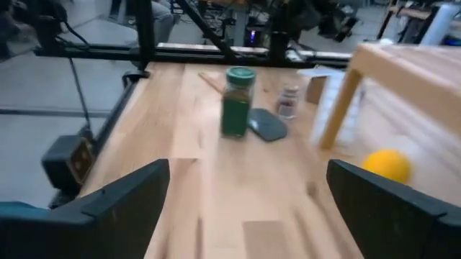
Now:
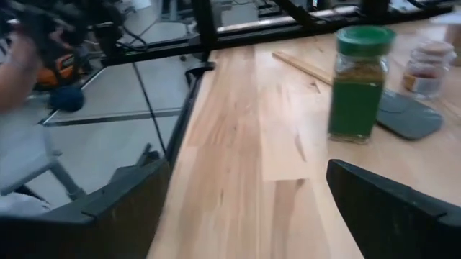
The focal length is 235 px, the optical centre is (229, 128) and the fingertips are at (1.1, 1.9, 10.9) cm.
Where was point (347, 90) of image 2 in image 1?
[229, 104]
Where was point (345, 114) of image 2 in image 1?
[229, 120]
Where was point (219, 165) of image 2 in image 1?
[140, 147]
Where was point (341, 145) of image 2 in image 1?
[227, 141]
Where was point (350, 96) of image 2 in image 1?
[231, 108]
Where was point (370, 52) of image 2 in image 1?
[242, 83]
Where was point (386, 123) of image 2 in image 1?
[258, 130]
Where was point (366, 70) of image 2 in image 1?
[240, 93]
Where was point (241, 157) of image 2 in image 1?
[157, 143]
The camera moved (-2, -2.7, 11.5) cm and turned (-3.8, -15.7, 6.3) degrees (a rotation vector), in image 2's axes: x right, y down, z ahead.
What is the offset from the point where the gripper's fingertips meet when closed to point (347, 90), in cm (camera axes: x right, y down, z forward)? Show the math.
Same point in image 1: (229, 104)
Lens distortion: small
With the camera's turn undone = (229, 104) rotated by (3.8, 15.7, -6.3) degrees = (292, 83)
Shift in x = 292 − 347 = -55 px
Pixels from centre = 292 − 229 = 63 px
Depth = (focal length × move right − pixels from centre × move ahead) ÷ shift = (235 × (-2) − 63 × 11.5) ÷ (-55) = (-470 − 724.5) ÷ (-55) = -1194.5 ÷ (-55) = 21.7 cm
Right of the camera = (x − centre x) × depth ÷ focal length = (347 − 229) × 21.7 ÷ 235 = 10.9 cm
Down from the camera = (y − centre y) × depth ÷ focal length = (90 − 128) × 21.7 ÷ 235 = -3.5 cm
Offset = (right, down, depth) − fingertips = (10.9, -3.5, 21.7) − (1.1, 1.9, 10.9) = (9.8, -5.4, 10.8) cm
Between the fingers? no
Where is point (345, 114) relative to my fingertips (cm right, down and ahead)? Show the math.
Same point in image 1: (229, 120)
Lens distortion: small
With the camera's turn undone = (229, 120) rotated by (3.8, 15.7, -6.3) degrees = (293, 100)
Shift in x = 293 − 345 = -52 px
Pixels from centre = 293 − 229 = 64 px
Depth = (focal length × move right − pixels from centre × move ahead) ÷ shift = (235 × (-2) − 64 × 11.5) ÷ (-52) = (-470 − 736) ÷ (-52) = -1206 ÷ (-52) = 23.2 cm
Right of the camera = (x − centre x) × depth ÷ focal length = (345 − 229) × 23.2 ÷ 235 = 11.5 cm
Down from the camera = (y − centre y) × depth ÷ focal length = (114 − 128) × 23.2 ÷ 235 = -1.4 cm
Offset = (right, down, depth) − fingertips = (11.5, -1.4, 23.2) − (1.1, 1.9, 10.9) = (10.4, -3.3, 12.3) cm
Between the fingers? no
